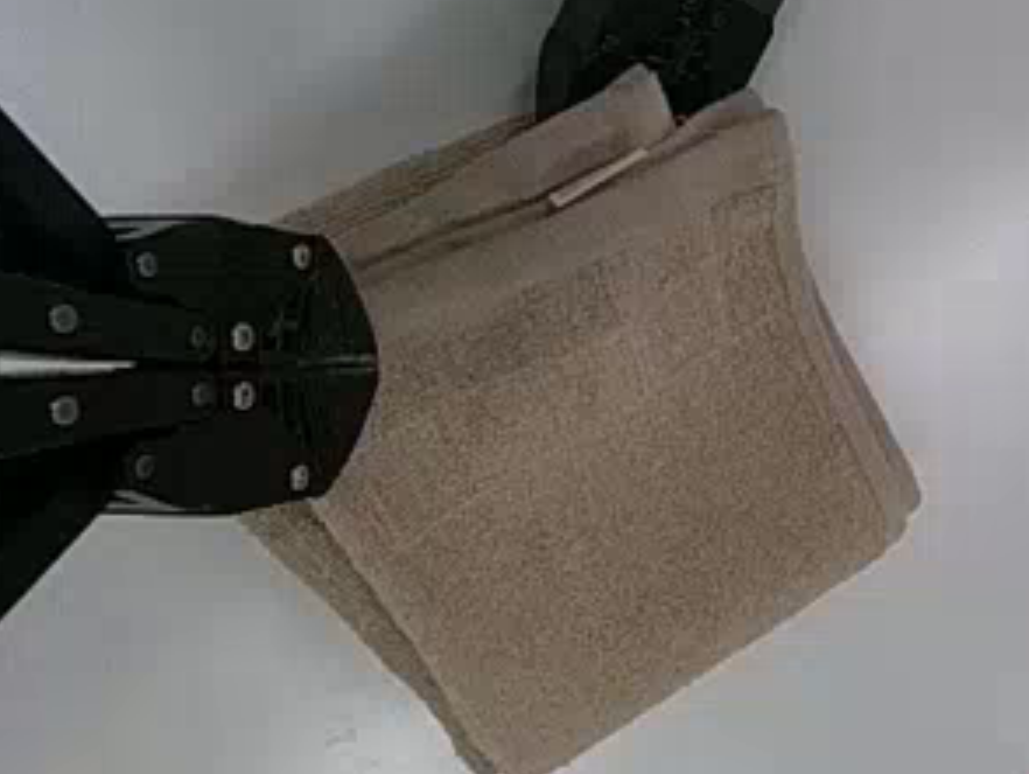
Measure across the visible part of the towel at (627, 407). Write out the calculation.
Physical span ≈ 18.8 cm
Edges: (272, 550), (831, 326)
Span in pixels = √((831 - 272)² + (550 - 326)²) = 602 px
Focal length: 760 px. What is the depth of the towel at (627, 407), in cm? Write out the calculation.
Distance = focal length · physical span / span in pixels = 760 · 18.8 / 602 = 23.7 cm
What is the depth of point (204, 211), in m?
0.212
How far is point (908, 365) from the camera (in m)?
0.319
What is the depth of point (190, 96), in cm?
20.3
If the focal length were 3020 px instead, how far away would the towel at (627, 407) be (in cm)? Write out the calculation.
Distance = focal length · physical span / span in pixels = 3020 · 18.8 / 602 = 94.3 cm
